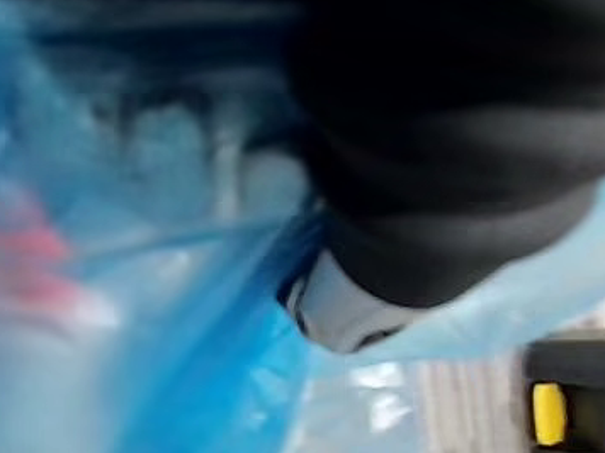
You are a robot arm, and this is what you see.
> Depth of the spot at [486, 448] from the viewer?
~101.5 cm
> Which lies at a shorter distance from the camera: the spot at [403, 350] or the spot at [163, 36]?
the spot at [163, 36]
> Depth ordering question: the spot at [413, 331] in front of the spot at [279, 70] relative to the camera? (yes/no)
no
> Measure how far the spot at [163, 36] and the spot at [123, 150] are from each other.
~2.0 cm
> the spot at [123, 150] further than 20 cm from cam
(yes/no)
no
